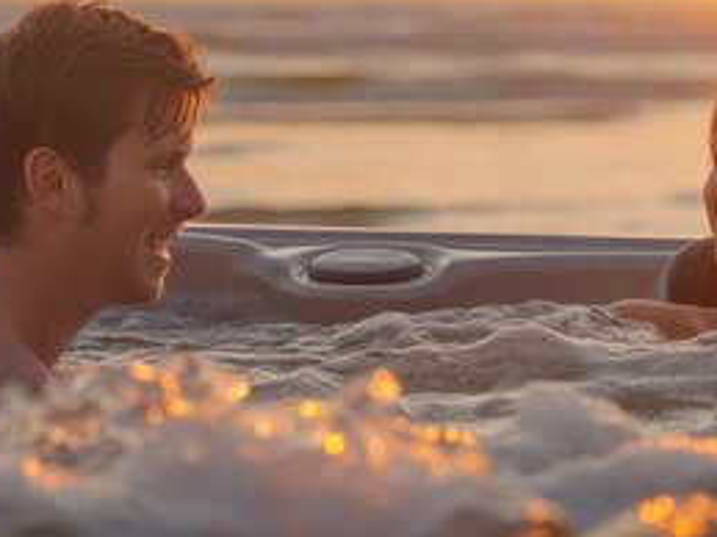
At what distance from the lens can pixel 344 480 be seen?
7.17ft

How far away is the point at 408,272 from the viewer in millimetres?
5041

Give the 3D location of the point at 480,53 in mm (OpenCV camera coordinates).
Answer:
(1087, -1914, 19743)

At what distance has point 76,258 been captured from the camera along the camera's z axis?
11.5ft

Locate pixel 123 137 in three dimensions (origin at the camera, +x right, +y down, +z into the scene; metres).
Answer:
(-0.37, -0.21, 3.49)

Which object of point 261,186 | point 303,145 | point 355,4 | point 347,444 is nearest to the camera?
point 347,444

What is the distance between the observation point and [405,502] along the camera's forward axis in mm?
2165

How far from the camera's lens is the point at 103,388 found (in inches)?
100

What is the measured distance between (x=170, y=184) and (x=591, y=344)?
998 millimetres

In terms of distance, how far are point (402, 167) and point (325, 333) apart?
5910 mm

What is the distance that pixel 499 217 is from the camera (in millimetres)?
8634

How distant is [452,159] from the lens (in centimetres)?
1099

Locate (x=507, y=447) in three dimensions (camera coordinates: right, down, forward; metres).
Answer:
(0.18, 0.22, 2.69)

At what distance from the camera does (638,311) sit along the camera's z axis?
15.1ft

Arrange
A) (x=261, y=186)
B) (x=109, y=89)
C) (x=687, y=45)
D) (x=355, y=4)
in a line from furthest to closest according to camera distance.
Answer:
1. (x=355, y=4)
2. (x=687, y=45)
3. (x=261, y=186)
4. (x=109, y=89)

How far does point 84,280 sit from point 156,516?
1.41m

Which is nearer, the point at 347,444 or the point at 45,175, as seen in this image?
the point at 347,444

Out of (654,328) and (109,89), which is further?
(654,328)

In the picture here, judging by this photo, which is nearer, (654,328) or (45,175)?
(45,175)

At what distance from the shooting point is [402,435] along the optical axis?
238cm

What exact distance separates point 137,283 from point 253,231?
1.84 meters

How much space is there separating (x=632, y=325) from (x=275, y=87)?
1159 cm

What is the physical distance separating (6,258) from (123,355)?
1.05m
